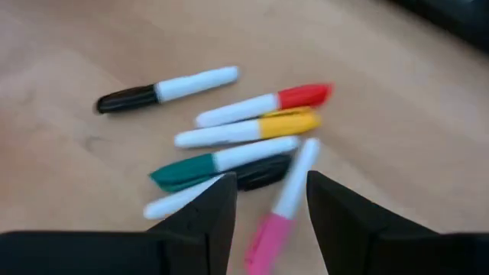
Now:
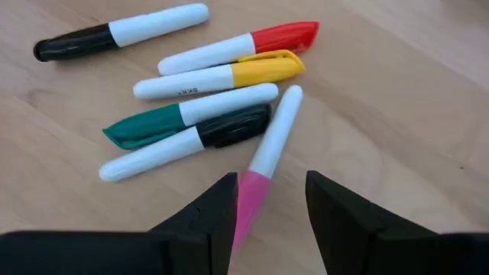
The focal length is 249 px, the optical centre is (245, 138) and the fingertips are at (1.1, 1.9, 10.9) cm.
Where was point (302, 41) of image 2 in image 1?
[317, 100]
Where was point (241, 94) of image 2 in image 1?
[265, 145]
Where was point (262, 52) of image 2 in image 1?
[284, 109]
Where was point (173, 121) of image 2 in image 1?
[207, 168]
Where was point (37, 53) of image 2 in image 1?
[98, 107]
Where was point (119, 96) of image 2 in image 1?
[162, 145]
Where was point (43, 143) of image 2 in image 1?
[96, 184]
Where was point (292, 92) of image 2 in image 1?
[309, 144]
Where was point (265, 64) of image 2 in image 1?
[286, 119]
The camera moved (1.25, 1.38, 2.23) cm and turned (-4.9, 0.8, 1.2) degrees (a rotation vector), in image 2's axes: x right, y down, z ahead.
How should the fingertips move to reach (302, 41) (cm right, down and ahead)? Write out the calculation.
Match in image 1: (317, 100)
Lens distortion: small
Corrected for the turn = (317, 100) rotated by (4.9, -0.8, -1.2) degrees = (313, 77)
Disparity in y = 77 - 41 = 36 px
Pixels from centre = 77 - 138 = -61 px
Depth = (focal length * move down - pixels from centre * move ahead) / disparity = (249 * 1.38 - (-61) * 2.23) / 36 = (343.62 - (-136.03)) / 36 = 479.65 / 36 = 13.3 cm
Right of the camera = (x - centre x) * depth / focal length = (302 - 245) * 13.3 / 249 = 3.0 cm
Down from the camera = (y - centre y) * depth / focal length = (41 - 138) * 13.3 / 249 = -5.2 cm
Offset = (right, down, depth) - fingertips = (3.0, -5.2, 13.3) - (1.1, 1.9, 10.9) = (1.9, -7.1, 2.4) cm
Between the fingers? no
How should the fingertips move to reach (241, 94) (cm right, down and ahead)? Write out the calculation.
Match in image 1: (265, 145)
Lens distortion: small
Corrected for the turn = (265, 145) rotated by (4.9, -0.8, -1.2) degrees = (261, 123)
Disparity in y = 123 - 94 = 29 px
Pixels from centre = 123 - 138 = -15 px
Depth = (focal length * move down - pixels from centre * move ahead) / disparity = (249 * 1.38 - (-15) * 2.23) / 29 = (343.62 - (-33.45)) / 29 = 377.07 / 29 = 13.0 cm
Right of the camera = (x - centre x) * depth / focal length = (241 - 245) * 13.0 / 249 = -0.2 cm
Down from the camera = (y - centre y) * depth / focal length = (94 - 138) * 13.0 / 249 = -2.3 cm
Offset = (right, down, depth) - fingertips = (-0.2, -2.3, 13.0) - (1.1, 1.9, 10.9) = (-1.3, -4.2, 2.1) cm
Between the fingers? no
